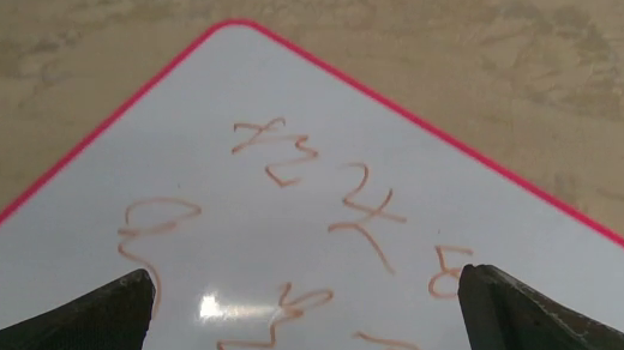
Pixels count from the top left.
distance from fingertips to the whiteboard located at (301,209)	0.149 m
